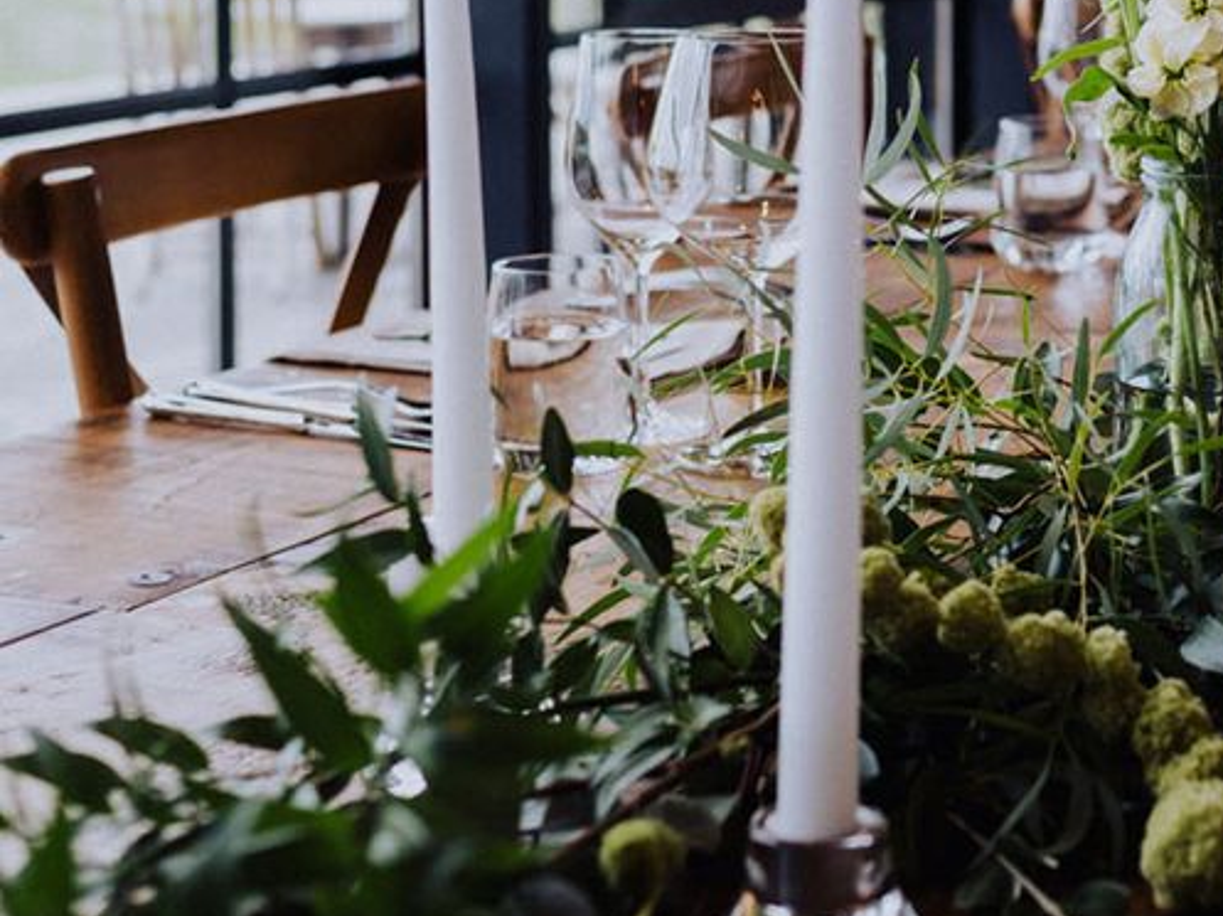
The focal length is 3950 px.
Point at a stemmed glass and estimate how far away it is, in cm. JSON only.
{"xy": [641, 168], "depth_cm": 186.5}
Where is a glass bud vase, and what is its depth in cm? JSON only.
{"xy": [1202, 318], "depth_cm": 166.6}
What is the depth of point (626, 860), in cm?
126.9
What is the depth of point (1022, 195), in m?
2.45
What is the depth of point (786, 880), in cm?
124.9
